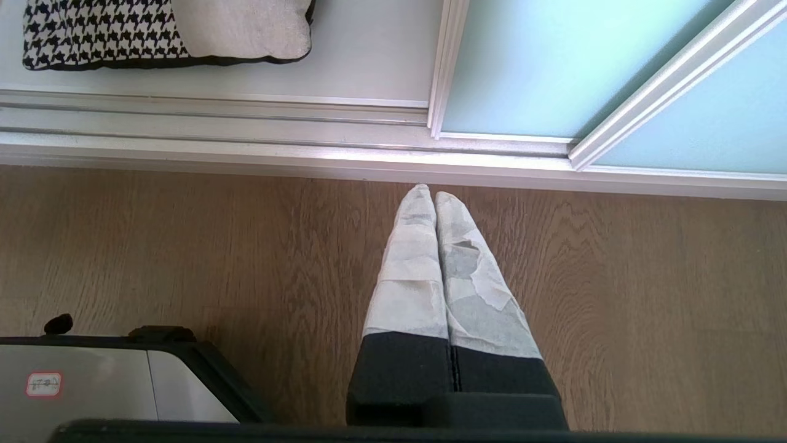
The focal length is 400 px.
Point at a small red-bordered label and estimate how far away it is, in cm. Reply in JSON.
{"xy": [45, 382], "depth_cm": 37.6}
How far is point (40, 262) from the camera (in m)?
0.66
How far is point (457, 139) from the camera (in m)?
0.62
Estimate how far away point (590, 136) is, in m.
0.54
